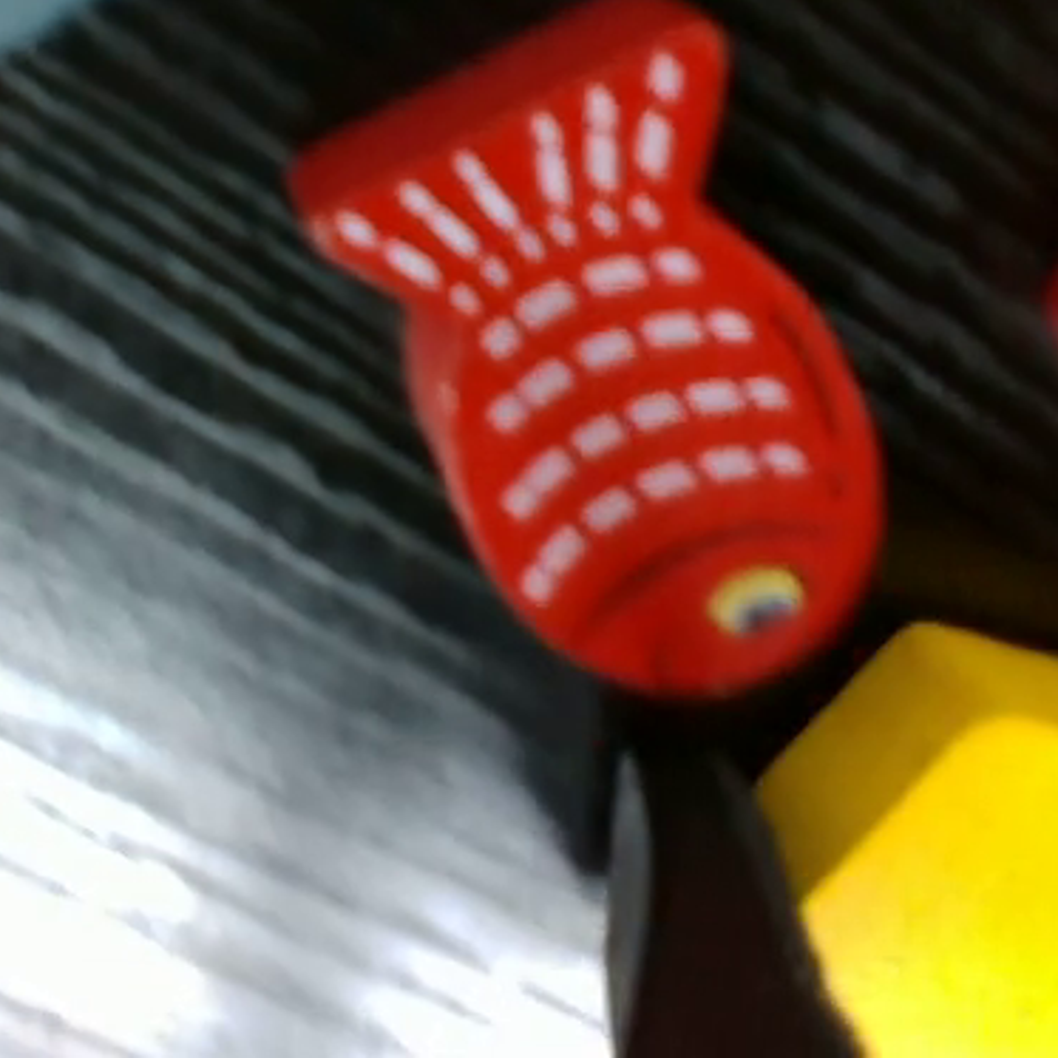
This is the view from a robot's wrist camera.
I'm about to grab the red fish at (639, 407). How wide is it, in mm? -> Around 21 millimetres across.
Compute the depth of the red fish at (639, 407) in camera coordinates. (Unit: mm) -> 94 millimetres or so.
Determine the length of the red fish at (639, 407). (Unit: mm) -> Probably 39 millimetres.
